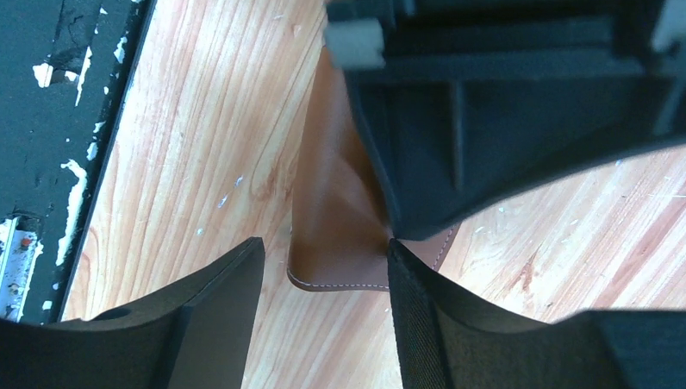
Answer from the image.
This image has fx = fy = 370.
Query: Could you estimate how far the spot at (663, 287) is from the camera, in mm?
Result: 224 mm
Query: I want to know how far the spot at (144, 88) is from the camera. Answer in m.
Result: 0.129 m
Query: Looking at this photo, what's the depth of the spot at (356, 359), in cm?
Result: 19.5 cm
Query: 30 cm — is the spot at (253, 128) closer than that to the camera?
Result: Yes
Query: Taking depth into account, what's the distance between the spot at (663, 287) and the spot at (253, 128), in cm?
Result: 25.5 cm
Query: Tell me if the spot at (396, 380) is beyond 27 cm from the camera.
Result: No
